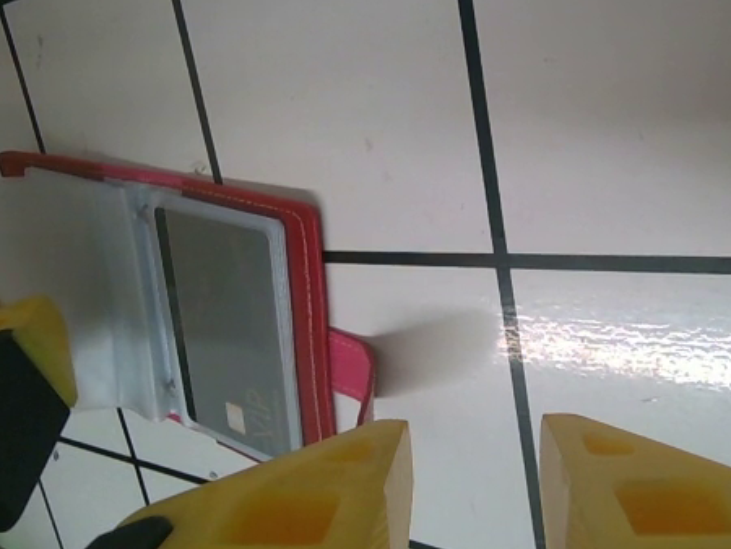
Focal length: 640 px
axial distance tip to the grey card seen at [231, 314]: 0.108 metres
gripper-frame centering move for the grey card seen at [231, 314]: 0.079 metres to the left and 0.052 metres down
